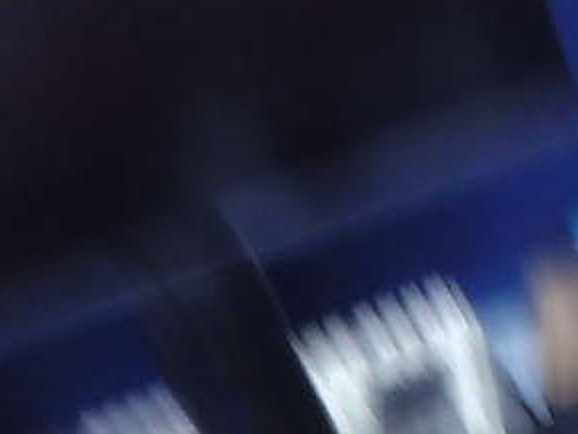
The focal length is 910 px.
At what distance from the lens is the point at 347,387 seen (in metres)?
0.672

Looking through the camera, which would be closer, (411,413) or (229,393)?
(229,393)

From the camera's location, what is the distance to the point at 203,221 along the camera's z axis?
630 millimetres

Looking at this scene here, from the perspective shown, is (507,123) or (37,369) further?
(37,369)

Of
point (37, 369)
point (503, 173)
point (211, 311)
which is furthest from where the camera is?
point (37, 369)

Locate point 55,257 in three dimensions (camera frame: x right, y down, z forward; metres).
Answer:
(-0.161, 0.028, 0.661)

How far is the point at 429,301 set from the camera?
774 millimetres

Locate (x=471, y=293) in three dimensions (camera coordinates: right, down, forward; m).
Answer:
(0.155, 0.065, 0.762)

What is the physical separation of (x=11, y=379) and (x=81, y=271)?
10.64 inches

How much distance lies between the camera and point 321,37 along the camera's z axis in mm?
568

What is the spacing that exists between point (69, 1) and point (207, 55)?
0.290ft

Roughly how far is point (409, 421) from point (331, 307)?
7.93 inches

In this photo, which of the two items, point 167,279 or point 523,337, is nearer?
point 167,279

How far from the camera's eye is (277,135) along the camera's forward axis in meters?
0.597

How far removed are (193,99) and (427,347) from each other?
0.806ft

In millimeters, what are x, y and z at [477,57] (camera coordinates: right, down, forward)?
(116, -99, 554)

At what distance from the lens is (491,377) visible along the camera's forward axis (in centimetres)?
61.2

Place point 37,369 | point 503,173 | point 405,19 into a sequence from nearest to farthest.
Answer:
point 405,19 → point 503,173 → point 37,369

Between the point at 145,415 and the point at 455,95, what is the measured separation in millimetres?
468

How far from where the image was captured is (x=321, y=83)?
578mm

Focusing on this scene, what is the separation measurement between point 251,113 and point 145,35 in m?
0.079

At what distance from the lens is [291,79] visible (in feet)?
1.907

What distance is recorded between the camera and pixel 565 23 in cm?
65.6
